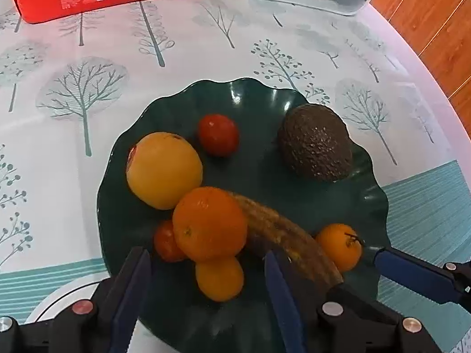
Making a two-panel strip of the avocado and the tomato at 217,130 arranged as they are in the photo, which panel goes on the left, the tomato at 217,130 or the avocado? The tomato.
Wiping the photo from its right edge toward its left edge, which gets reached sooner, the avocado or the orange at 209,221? The avocado.
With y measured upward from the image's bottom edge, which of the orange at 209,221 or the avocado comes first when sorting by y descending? The avocado.
